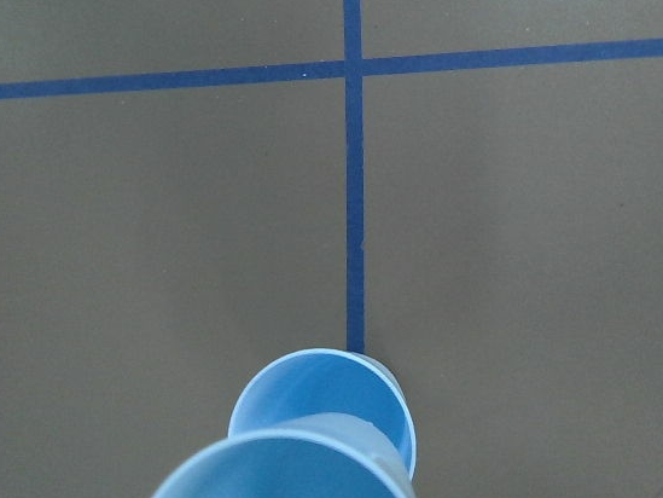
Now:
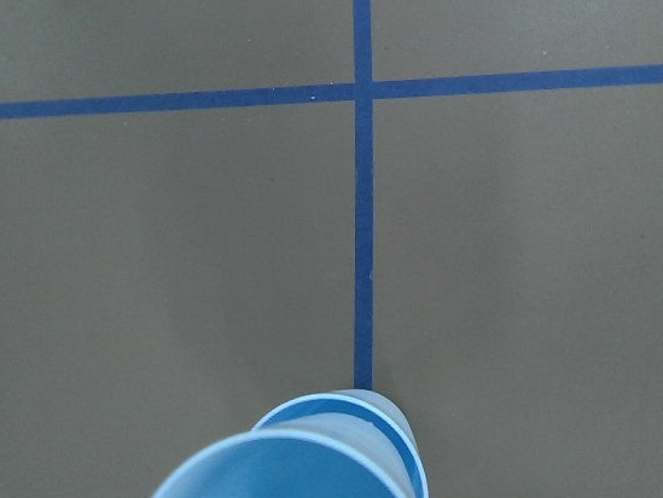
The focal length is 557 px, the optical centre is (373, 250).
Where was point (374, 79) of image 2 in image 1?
[364, 56]
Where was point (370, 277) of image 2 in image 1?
[361, 247]
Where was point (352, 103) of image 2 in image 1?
[342, 80]
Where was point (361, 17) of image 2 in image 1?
out of view
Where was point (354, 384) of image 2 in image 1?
[347, 348]
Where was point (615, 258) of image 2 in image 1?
[595, 225]
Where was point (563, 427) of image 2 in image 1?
[546, 387]
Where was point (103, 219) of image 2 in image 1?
[102, 195]
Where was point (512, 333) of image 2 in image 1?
[497, 298]
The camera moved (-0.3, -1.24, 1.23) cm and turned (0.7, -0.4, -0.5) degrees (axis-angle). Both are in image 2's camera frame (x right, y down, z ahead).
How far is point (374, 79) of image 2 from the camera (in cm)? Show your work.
Match in image 1: (364, 56)
Lens distortion: small
Corrected for the turn = (364, 56) rotated by (-0.7, 0.4, 0.5) degrees = (370, 64)
Shift in y = 64 - 79 = -15 px
Pixels from centre = 64 - 250 = -186 px
Depth = (focal length * move down - pixels from centre * move ahead) / shift = (557 * (-1.24) - (-186) * 1.23) / (-15) = (-690.68 - (-228.78)) / (-15) = -461.9 / (-15) = 30.8 cm
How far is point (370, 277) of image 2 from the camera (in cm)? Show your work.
Match in image 1: (361, 247)
Lens distortion: small
Corrected for the turn = (361, 247) rotated by (-0.7, 0.4, 0.5) degrees = (365, 254)
Shift in y = 254 - 277 = -23 px
Pixels from centre = 254 - 250 = 4 px
Depth = (focal length * move down - pixels from centre * move ahead) / shift = (557 * (-1.24) - 4 * 1.23) / (-23) = (-690.68 - 4.92) / (-23) = -695.6 / (-23) = 30.2 cm
